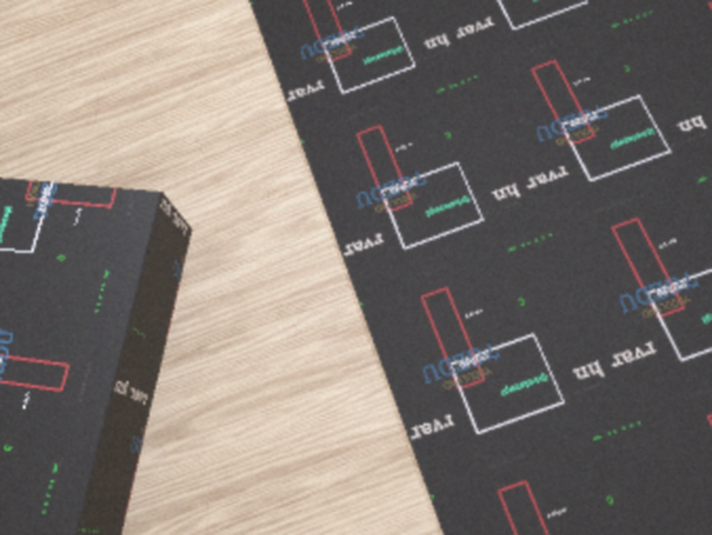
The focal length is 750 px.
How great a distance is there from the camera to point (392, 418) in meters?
0.370

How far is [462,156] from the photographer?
43.17 inches

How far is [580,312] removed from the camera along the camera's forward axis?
39.05 inches

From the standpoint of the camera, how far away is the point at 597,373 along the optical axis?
96.0 centimetres

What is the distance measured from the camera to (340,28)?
3.951 feet

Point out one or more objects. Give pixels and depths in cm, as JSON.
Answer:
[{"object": "box", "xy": [30, 354], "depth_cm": 35.4}]

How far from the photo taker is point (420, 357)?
996 mm

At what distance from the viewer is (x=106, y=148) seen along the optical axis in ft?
1.473

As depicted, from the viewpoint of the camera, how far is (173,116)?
1.480 feet
